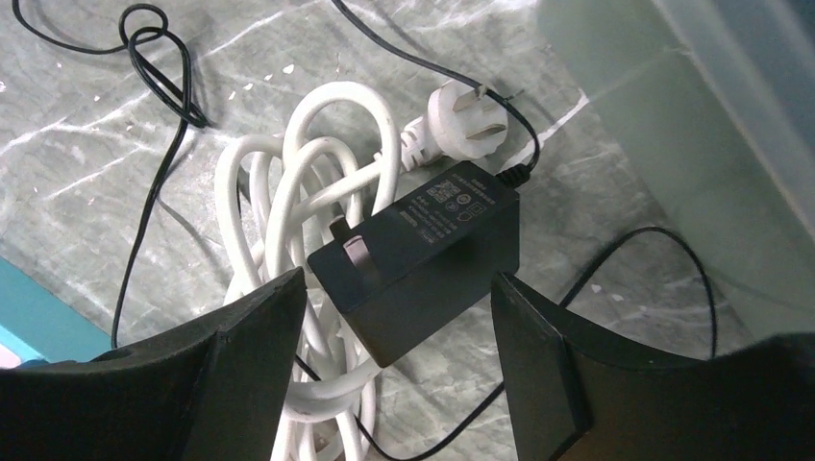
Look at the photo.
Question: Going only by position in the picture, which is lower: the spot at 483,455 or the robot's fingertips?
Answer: The spot at 483,455.

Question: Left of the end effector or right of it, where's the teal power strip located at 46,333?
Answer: Left.

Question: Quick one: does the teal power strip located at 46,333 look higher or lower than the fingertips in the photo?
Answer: Lower.

